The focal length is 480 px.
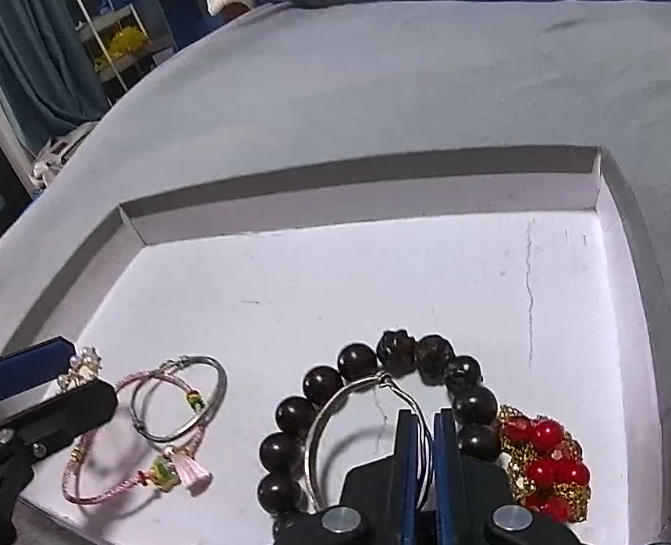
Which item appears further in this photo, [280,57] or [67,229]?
[280,57]

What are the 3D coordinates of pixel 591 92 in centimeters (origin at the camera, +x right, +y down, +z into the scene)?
(18.6, -14.2, 30.8)

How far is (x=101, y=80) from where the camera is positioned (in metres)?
1.91

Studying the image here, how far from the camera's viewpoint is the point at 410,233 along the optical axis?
228 mm

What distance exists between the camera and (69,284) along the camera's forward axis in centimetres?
26.2

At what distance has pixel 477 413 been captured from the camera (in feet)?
0.44

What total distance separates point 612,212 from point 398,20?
23.20 inches

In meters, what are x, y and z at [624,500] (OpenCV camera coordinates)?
(0.081, 0.066, 0.108)

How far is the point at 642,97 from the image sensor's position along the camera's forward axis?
0.28 m

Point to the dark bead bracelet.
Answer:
(365, 414)

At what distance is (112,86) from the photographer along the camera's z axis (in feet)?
6.42

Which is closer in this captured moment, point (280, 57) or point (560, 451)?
point (560, 451)

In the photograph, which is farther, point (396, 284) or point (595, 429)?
point (396, 284)

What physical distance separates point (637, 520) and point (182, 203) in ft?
0.90

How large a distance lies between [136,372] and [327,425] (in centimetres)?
11.3

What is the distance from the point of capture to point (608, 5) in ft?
1.69

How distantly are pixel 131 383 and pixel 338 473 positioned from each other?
12.3 cm

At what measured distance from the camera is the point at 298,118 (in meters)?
0.41
